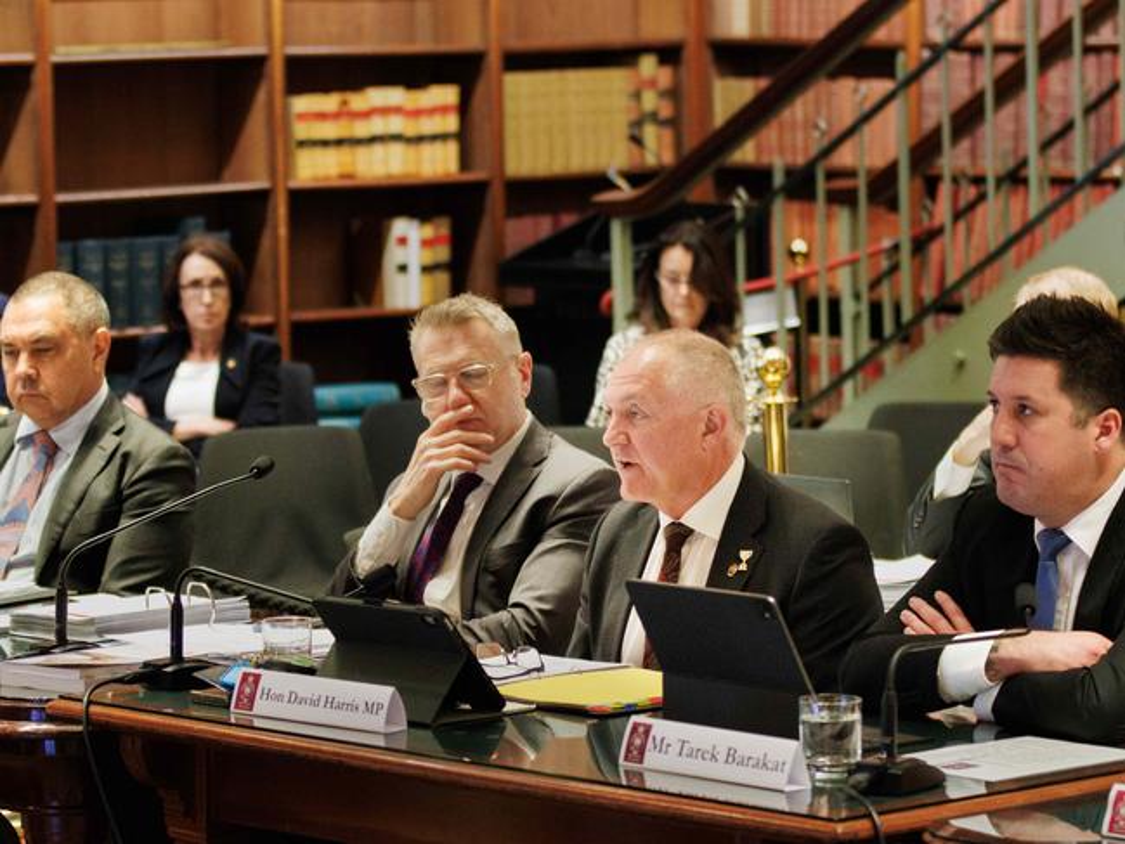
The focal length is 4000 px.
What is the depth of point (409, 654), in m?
5.318
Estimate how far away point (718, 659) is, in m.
4.770
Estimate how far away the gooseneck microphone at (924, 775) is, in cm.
449.1
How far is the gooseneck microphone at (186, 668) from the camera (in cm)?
590.3
